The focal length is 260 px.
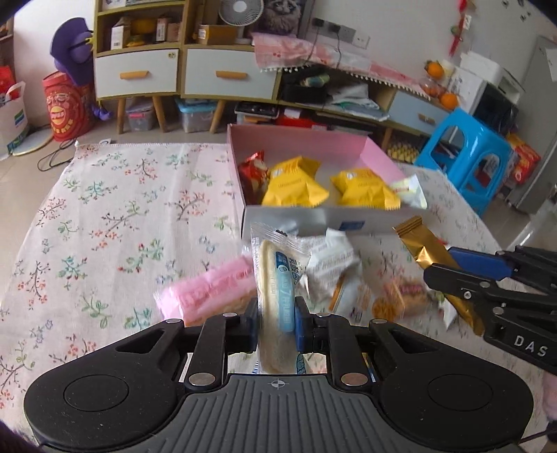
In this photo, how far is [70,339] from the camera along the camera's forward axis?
0.160 meters

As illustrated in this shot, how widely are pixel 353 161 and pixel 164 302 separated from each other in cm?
38.8

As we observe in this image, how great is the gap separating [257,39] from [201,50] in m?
0.225

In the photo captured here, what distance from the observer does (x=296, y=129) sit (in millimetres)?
390

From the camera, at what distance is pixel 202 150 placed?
1.241ft

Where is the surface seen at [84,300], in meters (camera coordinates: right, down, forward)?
(-0.182, 0.056, 0.189)

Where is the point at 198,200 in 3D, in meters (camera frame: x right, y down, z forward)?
(-0.098, -0.049, 0.303)

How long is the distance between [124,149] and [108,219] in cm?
16.3

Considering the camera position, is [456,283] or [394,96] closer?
[456,283]

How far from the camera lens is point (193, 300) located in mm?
191

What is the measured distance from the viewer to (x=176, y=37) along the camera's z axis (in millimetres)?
769

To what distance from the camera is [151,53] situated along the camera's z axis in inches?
27.75

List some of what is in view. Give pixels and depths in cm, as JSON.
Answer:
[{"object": "blue label", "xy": [281, 288], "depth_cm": 13.9}, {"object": "pink packet", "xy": [205, 289], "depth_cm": 19.9}, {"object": "tabletop", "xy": [104, 216], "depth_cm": 25.7}, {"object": "white bag", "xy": [331, 268], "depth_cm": 22.4}, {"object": "pink-lined box", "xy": [379, 155], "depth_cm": 40.4}]

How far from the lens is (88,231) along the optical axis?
0.783 feet

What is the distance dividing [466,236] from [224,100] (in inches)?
39.19

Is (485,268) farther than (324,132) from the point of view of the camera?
No

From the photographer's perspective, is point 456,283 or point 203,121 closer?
point 456,283

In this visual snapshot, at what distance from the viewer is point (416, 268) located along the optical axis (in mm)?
294
